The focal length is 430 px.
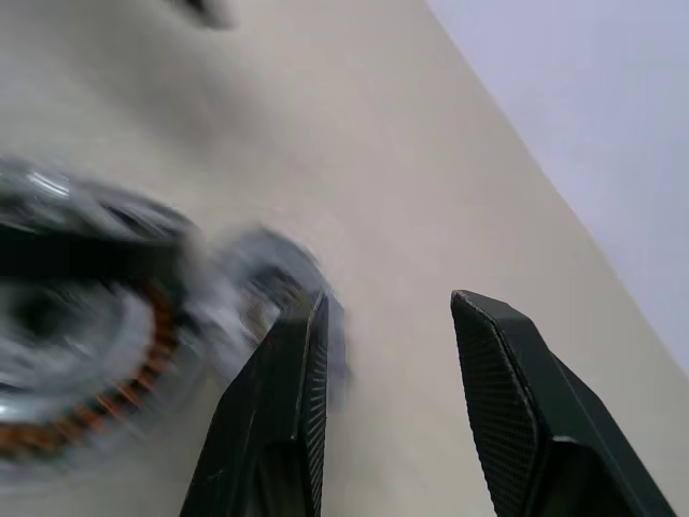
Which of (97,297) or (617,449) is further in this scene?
(97,297)

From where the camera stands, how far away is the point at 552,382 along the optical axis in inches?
2.52

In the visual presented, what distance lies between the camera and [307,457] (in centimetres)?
6.1

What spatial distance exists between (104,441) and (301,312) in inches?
4.06

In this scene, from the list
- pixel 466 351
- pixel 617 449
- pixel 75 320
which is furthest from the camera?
pixel 75 320

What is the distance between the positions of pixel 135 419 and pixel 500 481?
0.417 ft

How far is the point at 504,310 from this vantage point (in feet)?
0.27

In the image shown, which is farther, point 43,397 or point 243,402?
point 43,397

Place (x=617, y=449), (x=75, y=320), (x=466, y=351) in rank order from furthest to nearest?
(x=75, y=320) → (x=466, y=351) → (x=617, y=449)

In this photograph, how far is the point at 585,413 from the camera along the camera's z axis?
0.06 metres

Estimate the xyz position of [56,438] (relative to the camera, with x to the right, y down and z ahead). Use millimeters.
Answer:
(-90, 56, 133)

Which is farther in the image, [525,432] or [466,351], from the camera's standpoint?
[466,351]

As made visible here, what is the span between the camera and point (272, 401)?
0.06 metres

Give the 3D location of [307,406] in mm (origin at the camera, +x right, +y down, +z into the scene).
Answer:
(-5, 22, 64)

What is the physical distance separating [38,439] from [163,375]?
41mm

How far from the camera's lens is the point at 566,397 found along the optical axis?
62 mm

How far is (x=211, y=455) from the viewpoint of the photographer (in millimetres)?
59

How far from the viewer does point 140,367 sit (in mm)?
141

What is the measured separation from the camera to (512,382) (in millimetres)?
66

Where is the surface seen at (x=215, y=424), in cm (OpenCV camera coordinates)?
(-1.9, 2.5, 6.4)

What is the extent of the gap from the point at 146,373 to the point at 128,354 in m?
0.01

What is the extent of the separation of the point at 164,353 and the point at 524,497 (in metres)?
0.13
